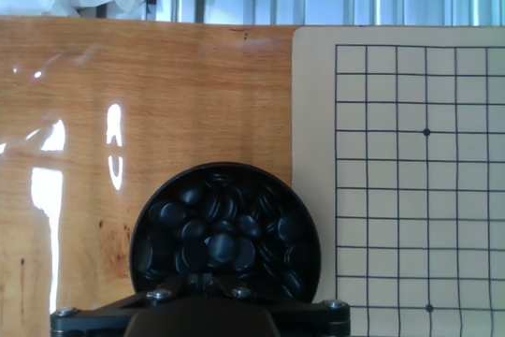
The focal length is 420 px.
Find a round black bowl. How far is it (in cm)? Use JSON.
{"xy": [250, 193], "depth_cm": 30.0}
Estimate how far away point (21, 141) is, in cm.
33.4
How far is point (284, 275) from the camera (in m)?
0.294
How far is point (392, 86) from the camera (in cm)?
33.6
